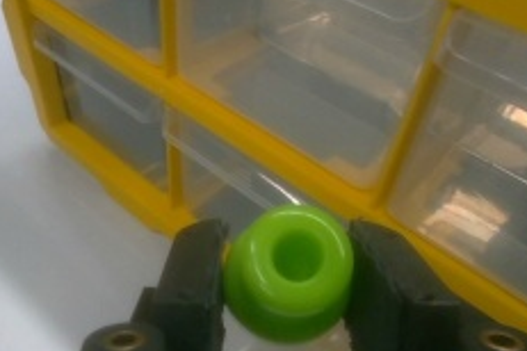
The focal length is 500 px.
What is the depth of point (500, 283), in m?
0.175
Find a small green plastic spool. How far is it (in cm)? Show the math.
Location: (290, 254)
Opposite edges: (288, 206), (288, 340)
Size in the image = 340 - 206 = 134 px
Actual size ~ 2.5 cm
Depth = focal length * actual size / size in the image = 500 * 2.5 / 134 = 9.3 cm
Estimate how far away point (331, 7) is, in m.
0.171
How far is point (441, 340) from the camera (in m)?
0.072
